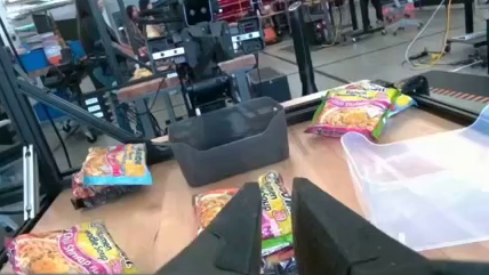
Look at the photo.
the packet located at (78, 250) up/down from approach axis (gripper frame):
down 0.178 m
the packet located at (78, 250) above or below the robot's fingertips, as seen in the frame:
below
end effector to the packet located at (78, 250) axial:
0.212 m
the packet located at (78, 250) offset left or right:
left 0.165 m
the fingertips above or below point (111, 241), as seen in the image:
above
